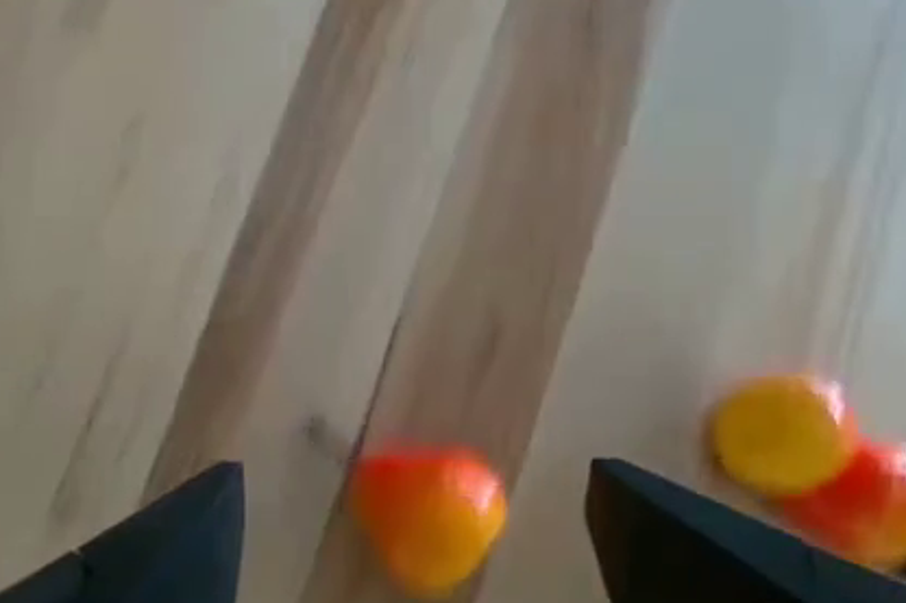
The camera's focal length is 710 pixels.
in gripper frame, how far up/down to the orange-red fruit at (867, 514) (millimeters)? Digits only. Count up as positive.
-41
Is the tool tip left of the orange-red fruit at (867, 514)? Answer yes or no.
yes
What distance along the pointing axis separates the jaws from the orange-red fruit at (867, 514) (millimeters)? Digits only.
55
